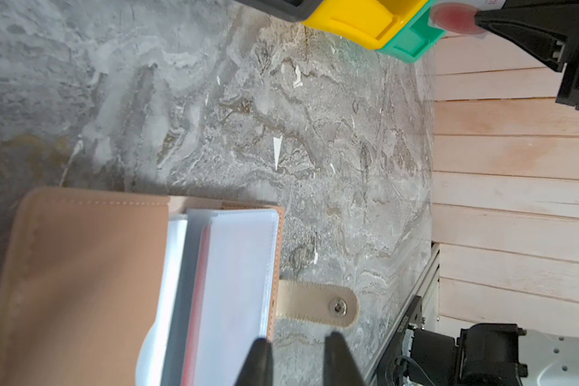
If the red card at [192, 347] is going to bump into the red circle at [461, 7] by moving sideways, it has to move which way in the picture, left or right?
right
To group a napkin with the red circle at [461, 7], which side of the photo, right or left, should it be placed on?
right
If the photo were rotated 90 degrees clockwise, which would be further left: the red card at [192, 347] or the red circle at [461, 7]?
the red card
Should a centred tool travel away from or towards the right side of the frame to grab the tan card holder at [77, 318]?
away from
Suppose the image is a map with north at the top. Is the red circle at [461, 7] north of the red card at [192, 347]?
yes
